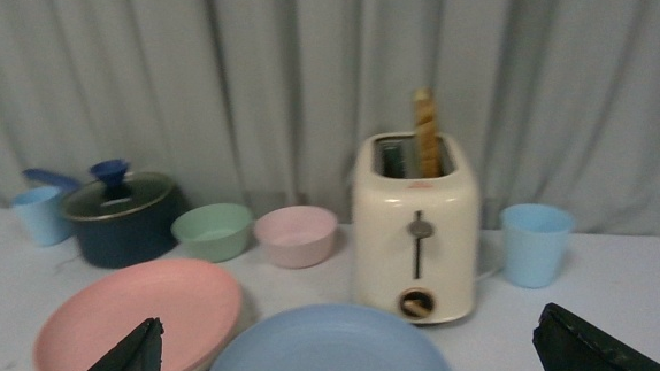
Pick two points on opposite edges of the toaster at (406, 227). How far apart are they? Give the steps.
Real size ~ 12.7 cm
Opposite edges: (353, 227), (478, 227)
Size in the image = 478 - 353 = 125 px
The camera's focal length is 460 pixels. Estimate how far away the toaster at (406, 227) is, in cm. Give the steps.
Depth = focal length * real size / size in the image = 460 * 12.7 / 125 = 46.7 cm
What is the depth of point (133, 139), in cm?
73.8
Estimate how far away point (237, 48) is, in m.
0.617
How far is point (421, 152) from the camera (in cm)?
50.2
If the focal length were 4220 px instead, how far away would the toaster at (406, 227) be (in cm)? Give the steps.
Depth = focal length * real size / size in the image = 4220 * 12.7 / 125 = 428.8 cm
